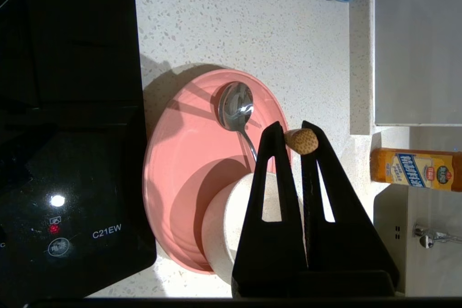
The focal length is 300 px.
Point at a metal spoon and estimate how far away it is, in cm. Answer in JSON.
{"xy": [236, 108], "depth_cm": 29.9}
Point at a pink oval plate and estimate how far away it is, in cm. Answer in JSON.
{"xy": [186, 163], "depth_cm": 27.4}
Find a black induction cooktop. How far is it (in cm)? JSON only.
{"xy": [55, 141], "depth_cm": 19.3}
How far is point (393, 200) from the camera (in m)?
1.057
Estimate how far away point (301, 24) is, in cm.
41.8
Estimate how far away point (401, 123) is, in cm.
51.5
